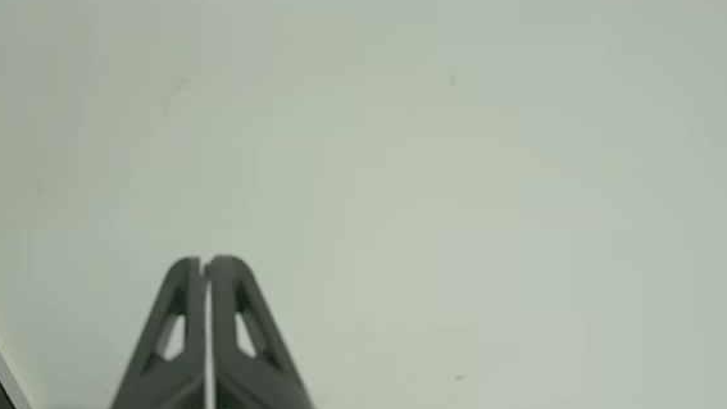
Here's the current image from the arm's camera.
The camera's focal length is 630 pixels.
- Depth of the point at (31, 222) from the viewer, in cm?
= 61.2
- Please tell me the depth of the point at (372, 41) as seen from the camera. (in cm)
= 57.0
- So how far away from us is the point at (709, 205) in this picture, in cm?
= 68.9
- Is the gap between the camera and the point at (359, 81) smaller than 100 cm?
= yes
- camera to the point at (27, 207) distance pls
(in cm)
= 60.2
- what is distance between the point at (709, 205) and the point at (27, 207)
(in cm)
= 67.4
